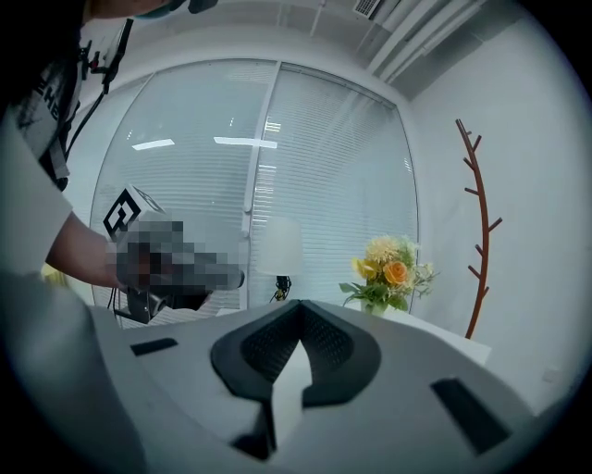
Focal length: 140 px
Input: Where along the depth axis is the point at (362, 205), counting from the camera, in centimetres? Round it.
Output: Close to 75 centimetres.
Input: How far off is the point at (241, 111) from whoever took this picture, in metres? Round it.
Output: I'd say 0.61 metres.
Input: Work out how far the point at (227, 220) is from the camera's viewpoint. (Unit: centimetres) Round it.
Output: The depth is 58 centimetres.
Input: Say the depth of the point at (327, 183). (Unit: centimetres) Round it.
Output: Depth: 70 centimetres.
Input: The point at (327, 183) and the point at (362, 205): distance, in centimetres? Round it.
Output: Around 24 centimetres, point to point.
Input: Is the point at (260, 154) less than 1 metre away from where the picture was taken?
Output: Yes
